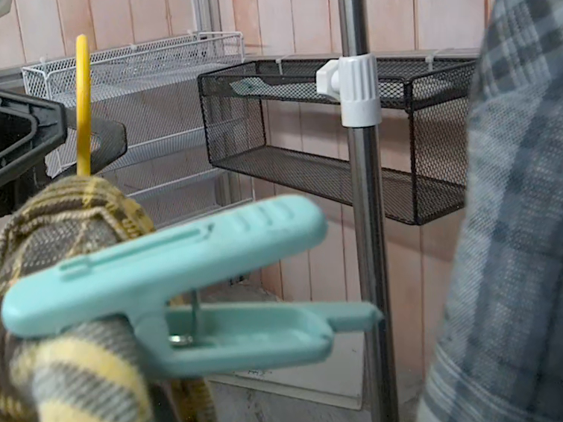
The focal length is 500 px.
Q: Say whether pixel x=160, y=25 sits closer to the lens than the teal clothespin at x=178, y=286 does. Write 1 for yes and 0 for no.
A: 0
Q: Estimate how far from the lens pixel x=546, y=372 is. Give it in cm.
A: 13.5 cm
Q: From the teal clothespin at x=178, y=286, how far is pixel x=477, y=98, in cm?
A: 8.6 cm
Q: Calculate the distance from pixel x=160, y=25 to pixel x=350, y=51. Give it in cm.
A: 52.9 cm
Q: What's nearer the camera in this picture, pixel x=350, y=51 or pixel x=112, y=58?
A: pixel x=350, y=51
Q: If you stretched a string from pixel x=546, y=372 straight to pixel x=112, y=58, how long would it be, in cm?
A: 74.2 cm
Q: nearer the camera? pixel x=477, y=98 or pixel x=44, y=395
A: pixel x=44, y=395
